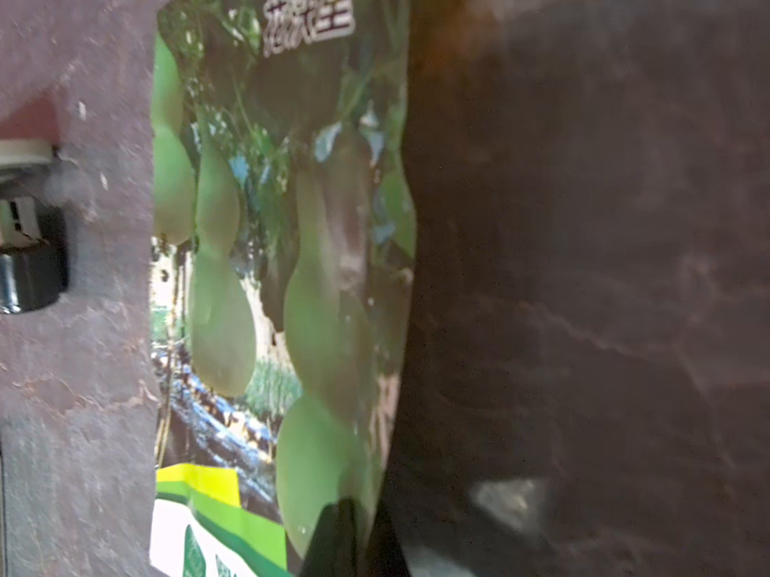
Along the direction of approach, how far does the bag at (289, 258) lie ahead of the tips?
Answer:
0.029 m
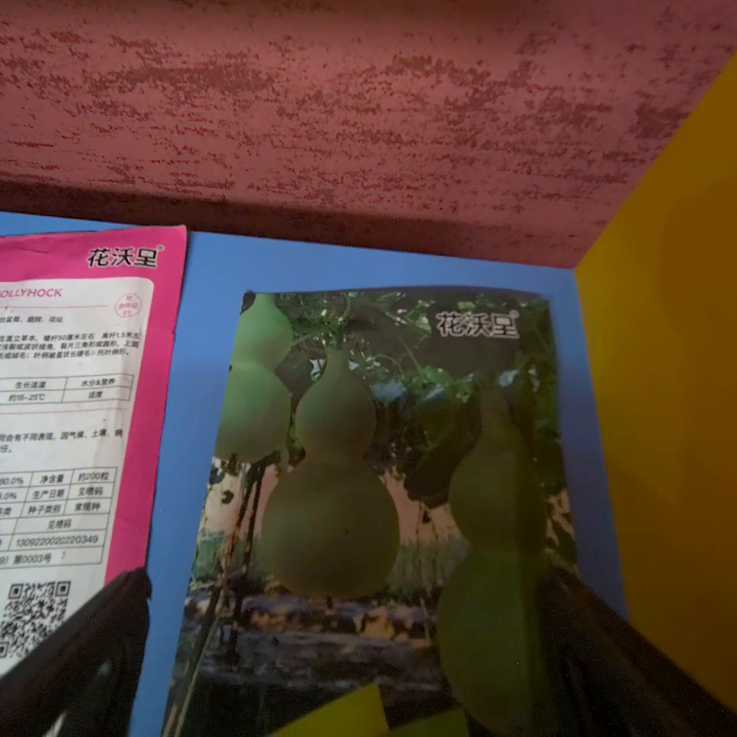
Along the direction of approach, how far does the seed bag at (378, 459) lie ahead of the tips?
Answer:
0.039 m
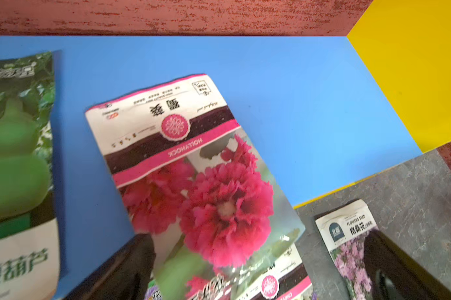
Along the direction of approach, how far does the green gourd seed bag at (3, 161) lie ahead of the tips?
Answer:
0.054 m
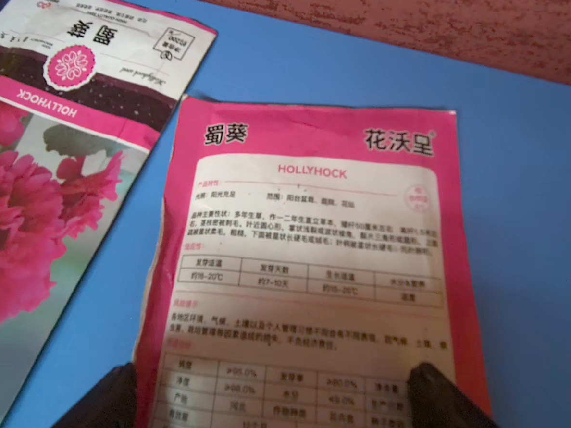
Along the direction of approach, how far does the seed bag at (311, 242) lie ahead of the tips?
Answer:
0.032 m
